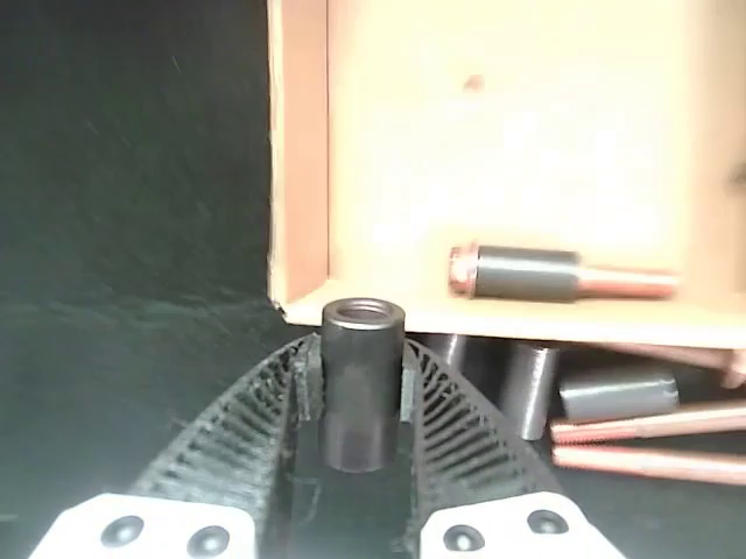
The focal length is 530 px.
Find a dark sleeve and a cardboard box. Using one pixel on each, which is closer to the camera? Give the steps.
Dark sleeve: pixel (361, 397), depth ≈ 12.3 cm
Cardboard box: pixel (297, 151), depth ≈ 19.4 cm
Comparison: 12.3 < 19.4
Closer to the camera: dark sleeve
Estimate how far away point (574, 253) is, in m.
0.195
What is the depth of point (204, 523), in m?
0.073
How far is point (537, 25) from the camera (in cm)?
20.1
